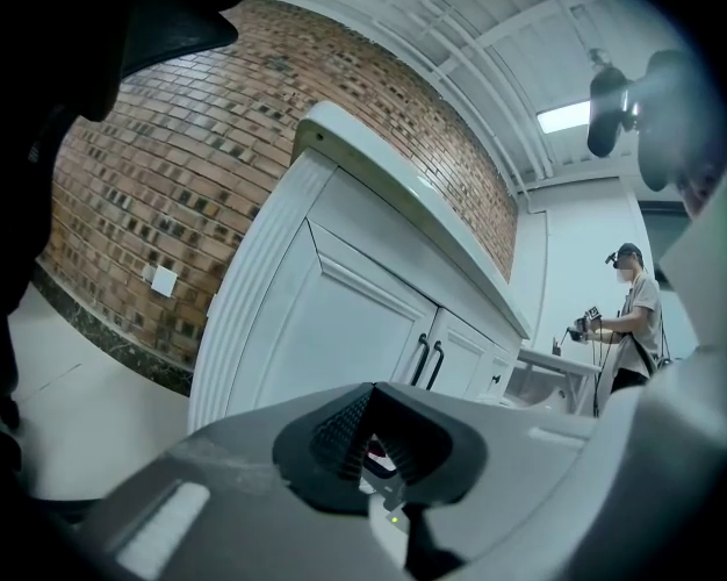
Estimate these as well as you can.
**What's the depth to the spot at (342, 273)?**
roughly 22.9cm

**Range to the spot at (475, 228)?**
roughly 113.2cm

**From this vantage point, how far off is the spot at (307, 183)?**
roughly 19.6cm

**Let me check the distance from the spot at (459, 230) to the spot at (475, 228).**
roughly 114.7cm

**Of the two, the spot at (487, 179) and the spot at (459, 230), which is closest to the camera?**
the spot at (459, 230)

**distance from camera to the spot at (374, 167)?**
roughly 19.7cm

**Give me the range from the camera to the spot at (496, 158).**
roughly 137.0cm

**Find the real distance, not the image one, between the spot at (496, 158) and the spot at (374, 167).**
roughly 226.1cm

